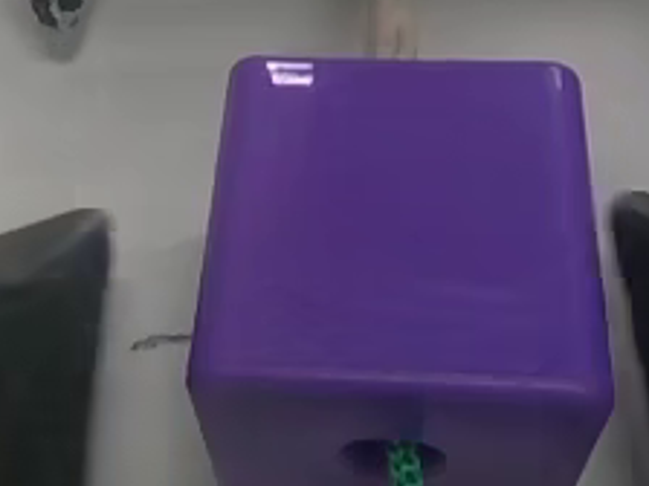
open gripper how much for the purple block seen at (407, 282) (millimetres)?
29 millimetres

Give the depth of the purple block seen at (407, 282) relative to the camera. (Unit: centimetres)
8 centimetres

